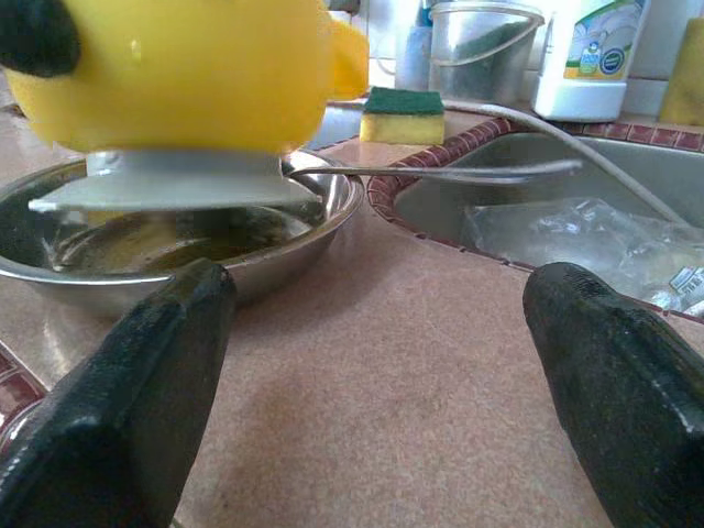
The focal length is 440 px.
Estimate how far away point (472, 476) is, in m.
0.101
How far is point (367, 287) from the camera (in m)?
0.170
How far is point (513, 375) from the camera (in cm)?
12.9
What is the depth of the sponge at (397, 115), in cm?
35.9
